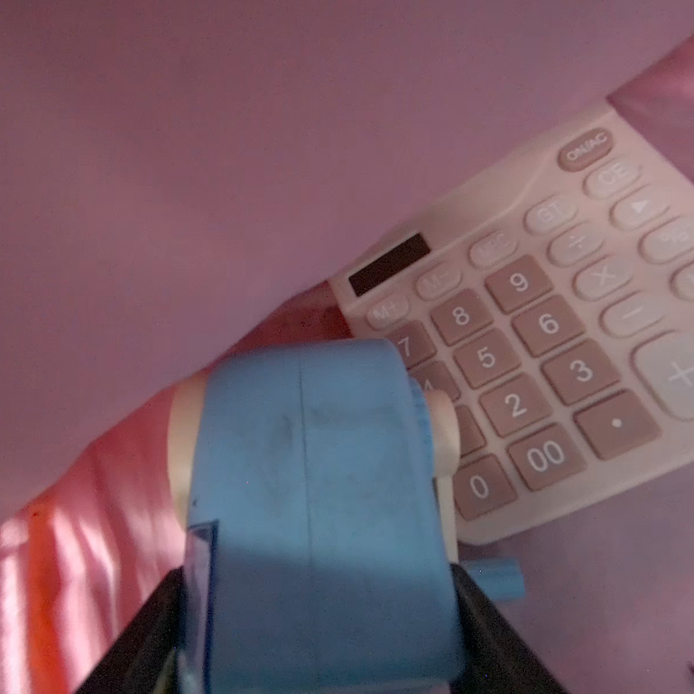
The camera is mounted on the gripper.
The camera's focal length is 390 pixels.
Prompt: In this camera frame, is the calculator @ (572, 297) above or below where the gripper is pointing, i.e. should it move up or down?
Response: up

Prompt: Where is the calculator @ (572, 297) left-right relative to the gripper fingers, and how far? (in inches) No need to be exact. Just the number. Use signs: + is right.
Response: 3

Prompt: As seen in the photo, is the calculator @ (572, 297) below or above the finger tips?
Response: above

